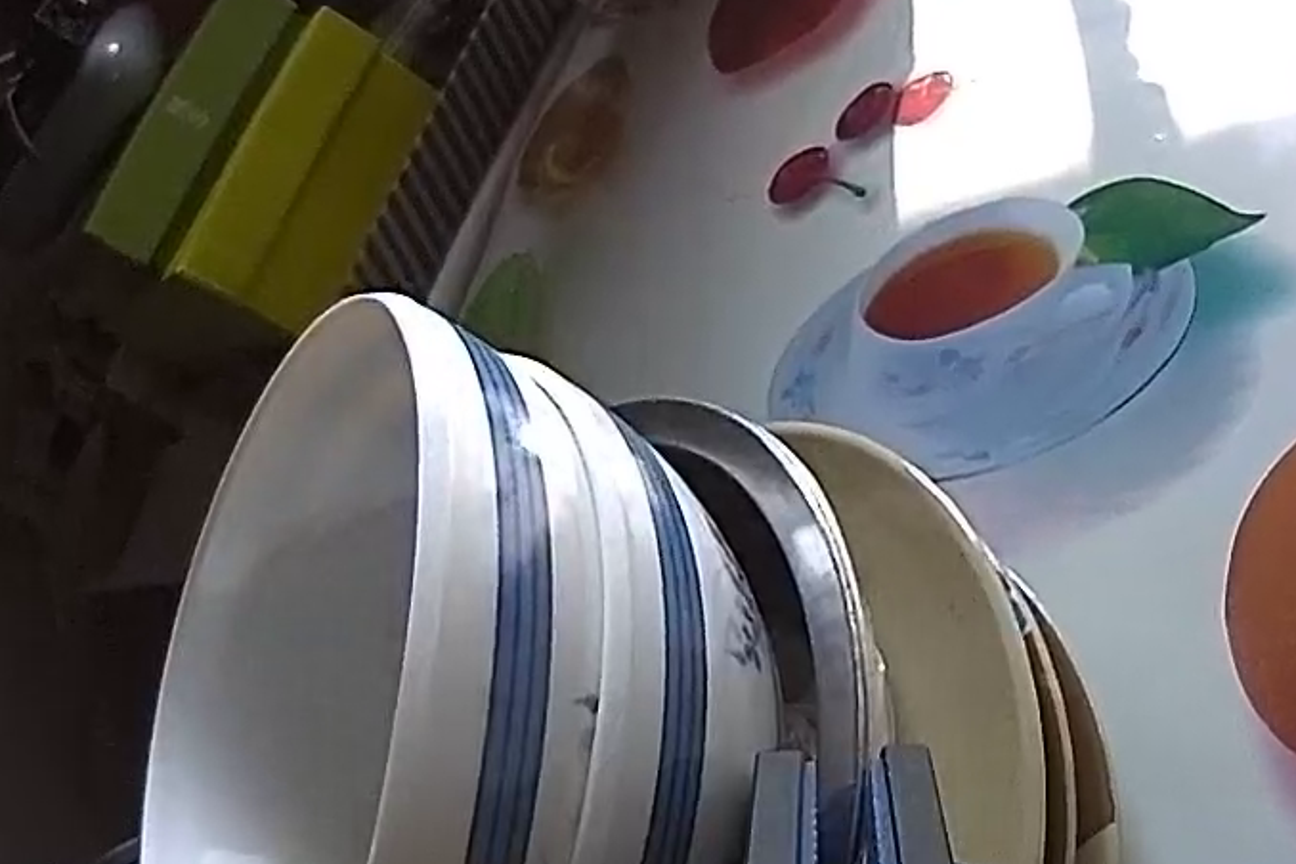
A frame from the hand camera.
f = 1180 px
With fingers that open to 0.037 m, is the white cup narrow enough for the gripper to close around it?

No.

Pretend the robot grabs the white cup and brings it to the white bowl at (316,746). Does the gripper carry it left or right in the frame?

left

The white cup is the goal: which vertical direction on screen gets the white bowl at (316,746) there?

up

